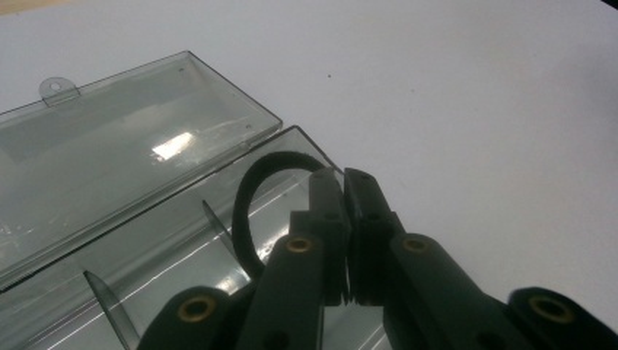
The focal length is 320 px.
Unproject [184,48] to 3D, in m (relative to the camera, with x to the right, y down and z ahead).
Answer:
(-0.099, -0.101, 0.251)

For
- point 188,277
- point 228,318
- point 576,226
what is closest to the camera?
point 228,318

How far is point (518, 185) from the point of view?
0.786 feet

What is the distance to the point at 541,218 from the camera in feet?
0.75

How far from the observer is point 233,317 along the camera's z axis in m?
0.06

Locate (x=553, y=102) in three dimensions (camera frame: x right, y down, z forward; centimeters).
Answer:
(23.1, -6.9, 29.8)

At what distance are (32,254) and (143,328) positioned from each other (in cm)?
6.9

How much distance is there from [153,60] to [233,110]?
0.08m

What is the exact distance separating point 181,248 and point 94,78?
0.14 m

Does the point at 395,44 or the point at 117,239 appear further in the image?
the point at 395,44

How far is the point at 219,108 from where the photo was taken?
22.7 cm

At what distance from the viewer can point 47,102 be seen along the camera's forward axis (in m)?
0.20

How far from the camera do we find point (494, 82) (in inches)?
11.76

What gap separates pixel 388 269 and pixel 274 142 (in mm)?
114

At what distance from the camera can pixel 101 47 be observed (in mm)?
237

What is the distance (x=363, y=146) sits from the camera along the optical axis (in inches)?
9.17

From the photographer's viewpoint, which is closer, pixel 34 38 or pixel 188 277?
pixel 188 277
